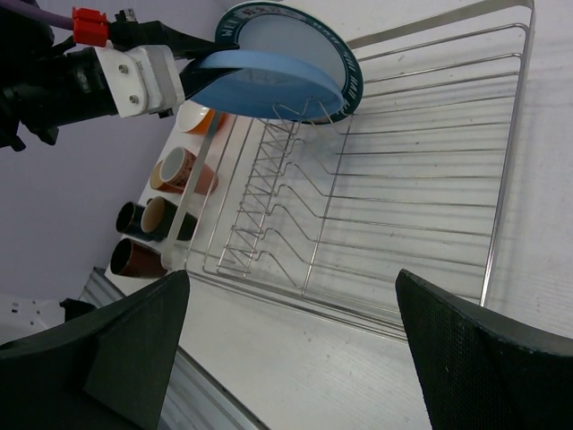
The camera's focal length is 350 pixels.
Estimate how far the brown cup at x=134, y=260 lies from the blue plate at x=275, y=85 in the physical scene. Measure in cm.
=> approx. 37.1 cm
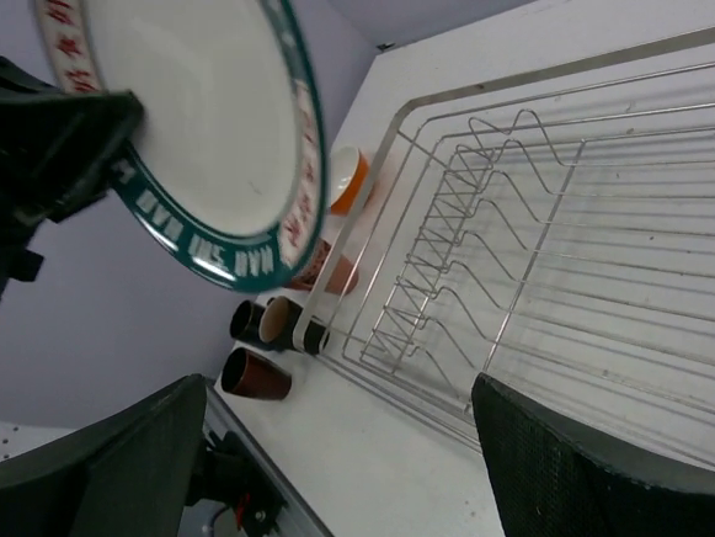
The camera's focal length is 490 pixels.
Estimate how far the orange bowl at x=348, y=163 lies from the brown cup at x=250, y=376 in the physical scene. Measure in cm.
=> approx. 36.2 cm
